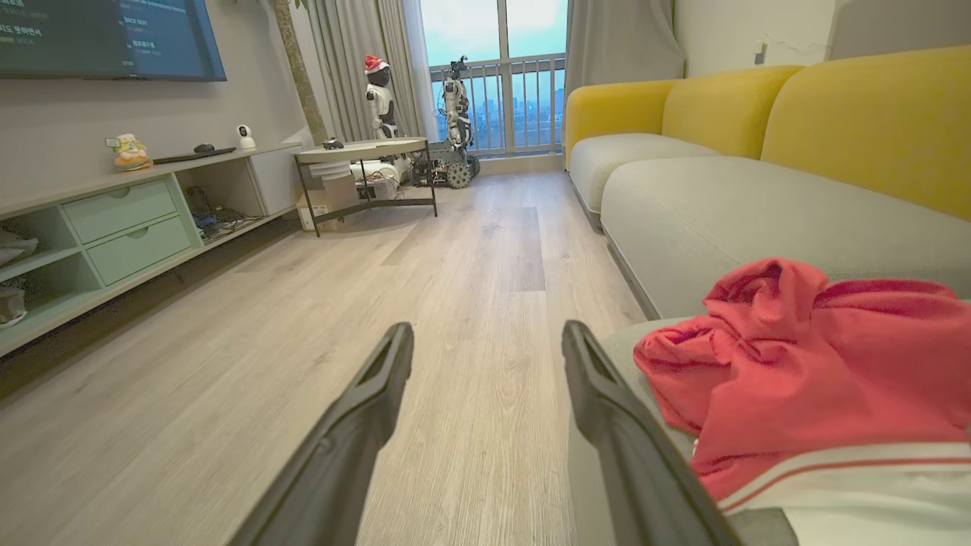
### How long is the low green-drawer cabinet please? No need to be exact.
approximately 1 foot

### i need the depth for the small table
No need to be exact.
approximately 7 feet

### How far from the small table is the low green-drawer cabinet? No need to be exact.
approximately 4 feet

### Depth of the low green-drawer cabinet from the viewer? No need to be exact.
approximately 4 feet

